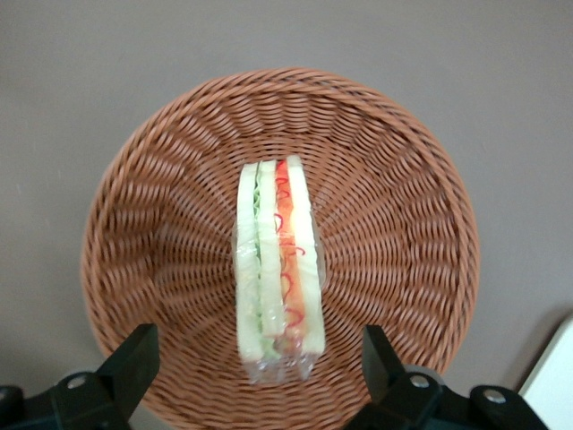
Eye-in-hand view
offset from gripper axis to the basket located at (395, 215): Right 104 millimeters, up 33 millimeters.
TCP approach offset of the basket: 141 millimeters.
